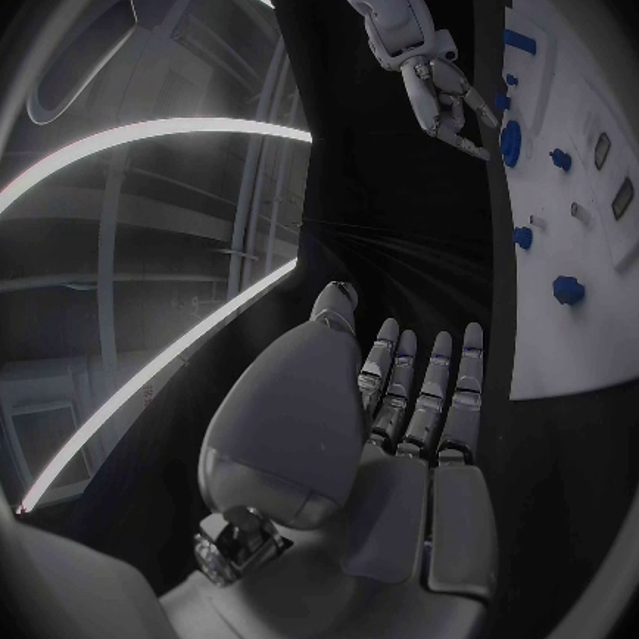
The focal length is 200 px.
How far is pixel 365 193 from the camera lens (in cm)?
119.5

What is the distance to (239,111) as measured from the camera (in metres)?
1.971

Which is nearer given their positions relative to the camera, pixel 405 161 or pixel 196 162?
pixel 405 161

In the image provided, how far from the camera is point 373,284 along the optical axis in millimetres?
1034

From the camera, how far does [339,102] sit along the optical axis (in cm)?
103.4

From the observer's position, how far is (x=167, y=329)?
1989 mm

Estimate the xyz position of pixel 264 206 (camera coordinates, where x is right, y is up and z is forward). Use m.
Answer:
(-0.801, 1.302, 2.693)

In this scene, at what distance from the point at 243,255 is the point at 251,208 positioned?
0.470 metres

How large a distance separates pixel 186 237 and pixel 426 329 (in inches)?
94.88

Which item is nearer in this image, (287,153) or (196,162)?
(196,162)

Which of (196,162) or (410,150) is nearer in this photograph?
(410,150)

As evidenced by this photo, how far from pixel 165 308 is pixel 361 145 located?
7.715 feet

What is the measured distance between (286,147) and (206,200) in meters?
1.526

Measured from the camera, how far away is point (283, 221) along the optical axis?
310.6 centimetres

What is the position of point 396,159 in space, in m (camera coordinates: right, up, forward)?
(0.473, 0.791, 1.045)

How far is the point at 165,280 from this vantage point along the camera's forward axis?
6.133ft

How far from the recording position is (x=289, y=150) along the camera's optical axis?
9.307 ft
